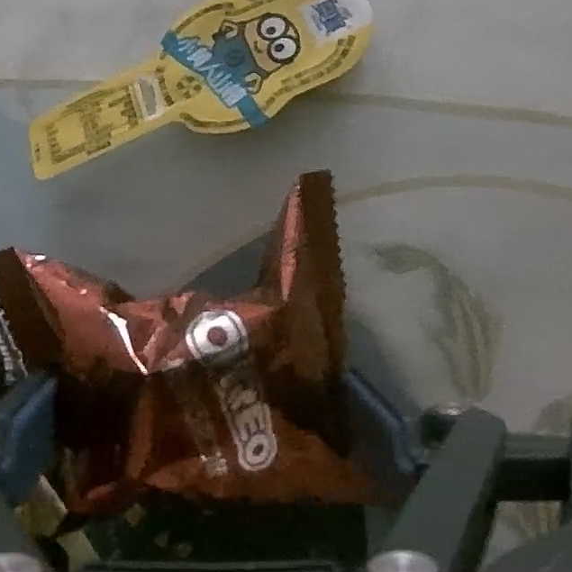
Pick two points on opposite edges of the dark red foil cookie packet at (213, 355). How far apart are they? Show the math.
Actual size: about 5.9 cm
Opposite edges: (59, 378), (344, 337)
Apparent size = sqrt((344 - 59)^2 + (378 - 337)^2) = 288 px
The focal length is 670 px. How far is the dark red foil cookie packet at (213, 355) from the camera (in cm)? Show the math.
Depth = focal length * actual size / apparent size = 670 * 5.9 / 288 = 13.7 cm
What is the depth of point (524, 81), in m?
0.187
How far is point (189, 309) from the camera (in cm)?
13.2
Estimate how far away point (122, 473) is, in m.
0.129
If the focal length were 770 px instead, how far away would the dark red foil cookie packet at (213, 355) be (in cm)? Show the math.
Depth = focal length * actual size / apparent size = 770 * 5.9 / 288 = 15.8 cm
